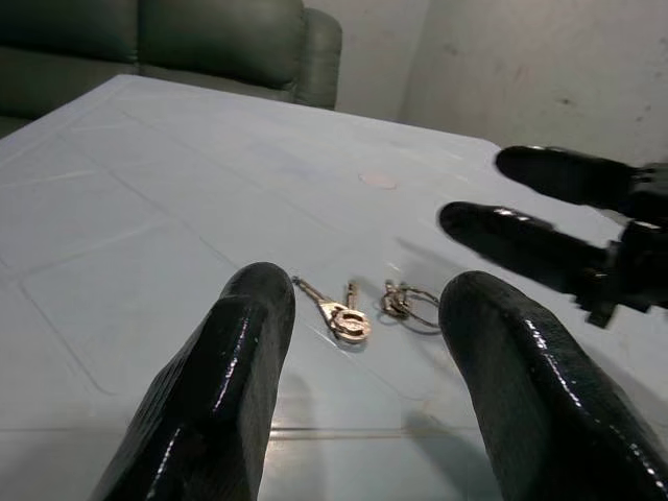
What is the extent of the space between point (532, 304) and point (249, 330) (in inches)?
2.04

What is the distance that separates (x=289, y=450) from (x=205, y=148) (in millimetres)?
408

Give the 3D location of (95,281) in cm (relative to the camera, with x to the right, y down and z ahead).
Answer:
(-14.1, 1.8, 24.5)

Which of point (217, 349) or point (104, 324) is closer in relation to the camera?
point (217, 349)

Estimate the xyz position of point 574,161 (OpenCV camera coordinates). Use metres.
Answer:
(0.126, -0.048, 0.227)

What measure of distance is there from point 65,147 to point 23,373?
0.31 m

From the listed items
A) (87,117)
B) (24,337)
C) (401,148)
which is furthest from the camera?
(401,148)

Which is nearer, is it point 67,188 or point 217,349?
point 217,349

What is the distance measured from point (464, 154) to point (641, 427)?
0.77 m

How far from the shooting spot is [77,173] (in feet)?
1.21

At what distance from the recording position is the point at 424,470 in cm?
18.3

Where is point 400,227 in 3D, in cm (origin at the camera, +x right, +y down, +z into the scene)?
(6.0, -2.2, 41.5)

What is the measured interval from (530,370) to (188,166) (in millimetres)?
433

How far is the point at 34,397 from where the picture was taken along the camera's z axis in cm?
17.1

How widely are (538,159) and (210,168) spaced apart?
12.88 inches

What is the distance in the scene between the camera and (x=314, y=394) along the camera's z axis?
20.7 cm

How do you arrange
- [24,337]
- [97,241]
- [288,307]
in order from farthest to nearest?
1. [97,241]
2. [24,337]
3. [288,307]

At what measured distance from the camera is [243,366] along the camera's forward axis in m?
0.06

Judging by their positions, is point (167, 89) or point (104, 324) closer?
point (104, 324)

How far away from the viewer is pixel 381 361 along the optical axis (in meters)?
0.24

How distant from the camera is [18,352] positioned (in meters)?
0.19

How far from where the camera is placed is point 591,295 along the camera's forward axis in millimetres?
173

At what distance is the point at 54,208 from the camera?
0.31 m
